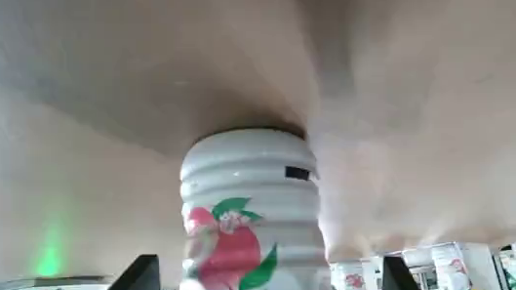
lateral correction for the red-and-green label at (241,241)	left
